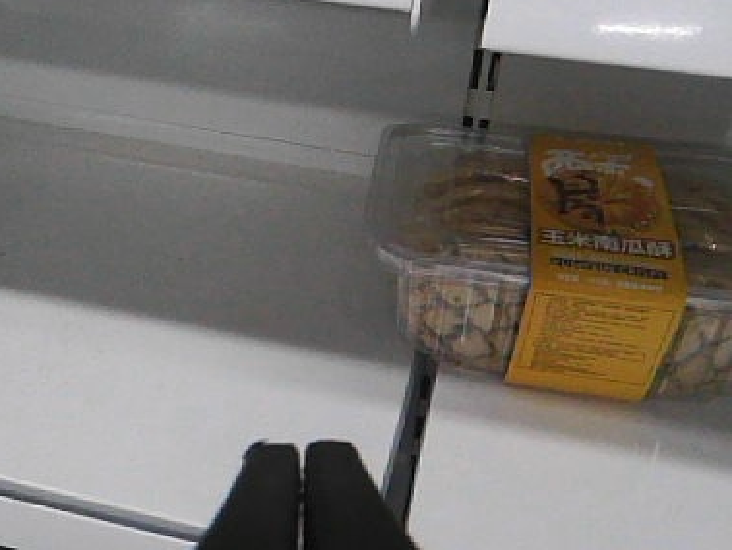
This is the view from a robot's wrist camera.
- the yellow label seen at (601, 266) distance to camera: 18.8 inches.
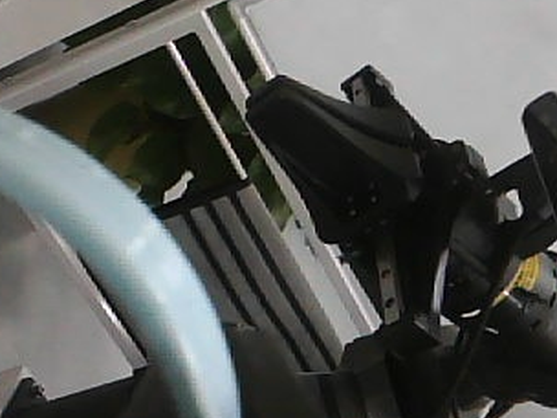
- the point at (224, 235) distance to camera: 49.4 inches.
